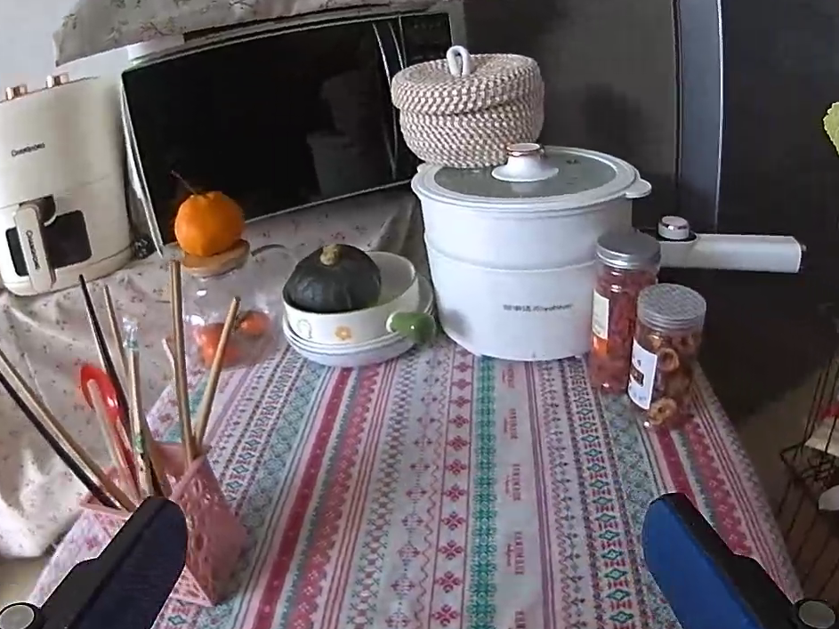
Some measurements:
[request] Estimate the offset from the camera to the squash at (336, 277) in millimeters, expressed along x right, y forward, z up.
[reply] [-84, 563, 68]
